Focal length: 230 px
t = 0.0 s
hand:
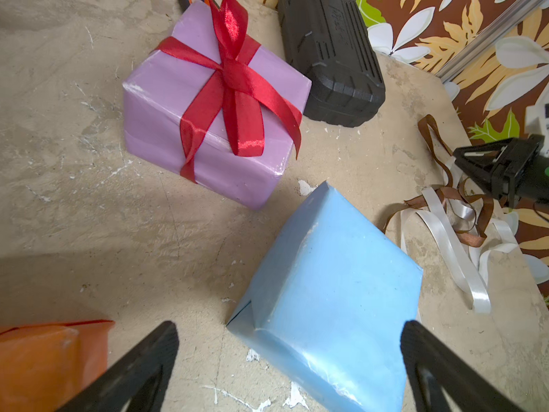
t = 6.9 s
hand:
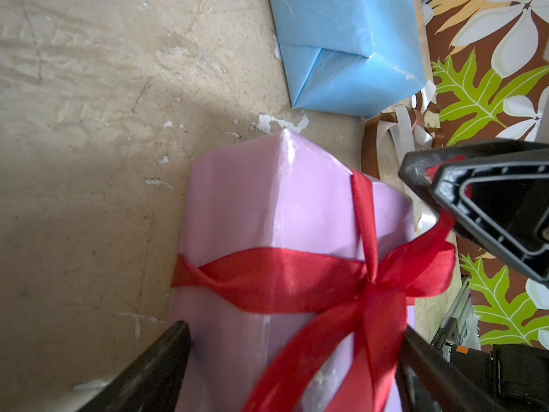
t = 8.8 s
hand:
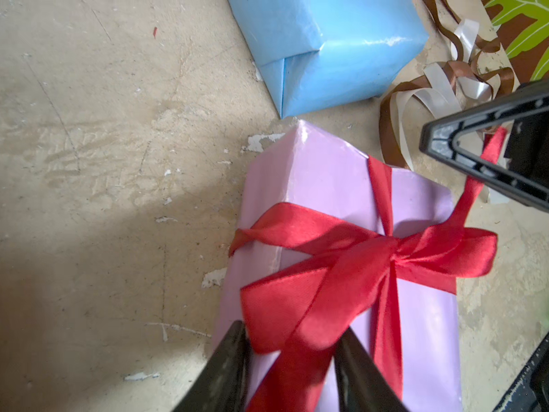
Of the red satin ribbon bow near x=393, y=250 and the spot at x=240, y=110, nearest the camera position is the red satin ribbon bow near x=393, y=250.
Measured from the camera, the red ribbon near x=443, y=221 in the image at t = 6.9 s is 117 mm away.
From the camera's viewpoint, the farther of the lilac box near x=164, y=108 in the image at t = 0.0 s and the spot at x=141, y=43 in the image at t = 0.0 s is the spot at x=141, y=43 in the image at t = 0.0 s.
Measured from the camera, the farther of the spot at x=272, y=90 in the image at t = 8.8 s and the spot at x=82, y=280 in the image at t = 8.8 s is the spot at x=272, y=90 in the image at t = 8.8 s.
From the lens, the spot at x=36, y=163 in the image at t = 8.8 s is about 152 mm away.
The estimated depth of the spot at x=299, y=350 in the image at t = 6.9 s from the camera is 76 mm.
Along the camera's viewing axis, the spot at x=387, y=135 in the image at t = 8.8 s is 244 mm out.
